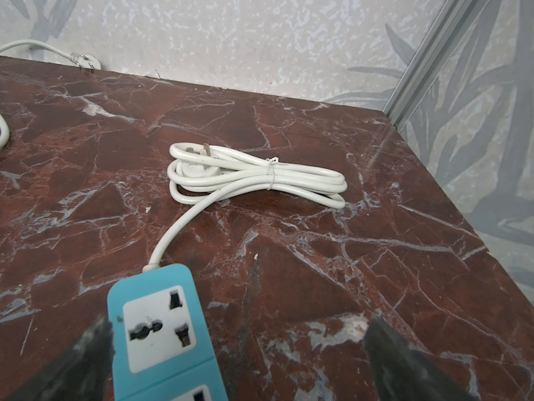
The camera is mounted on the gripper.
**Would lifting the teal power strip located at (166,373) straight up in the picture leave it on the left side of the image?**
Yes.

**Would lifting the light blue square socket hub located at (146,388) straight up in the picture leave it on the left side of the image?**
Yes.

